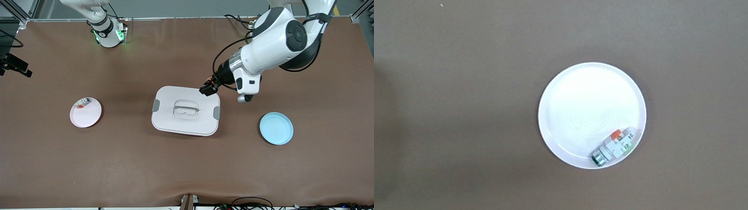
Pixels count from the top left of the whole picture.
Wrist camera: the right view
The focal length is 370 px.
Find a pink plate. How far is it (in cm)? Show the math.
Position in the image: (591, 114)
Edge pixels: (538, 116), (646, 116)
Span in the image = 646 - 538 = 108 px
Real span ≈ 18.5 cm
Distance from the camera = focal length · real span / span in the image = 370 · 18.5 / 108 = 63.4 cm
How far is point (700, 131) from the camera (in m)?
0.647
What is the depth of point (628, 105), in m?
0.635
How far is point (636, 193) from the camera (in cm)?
66.1
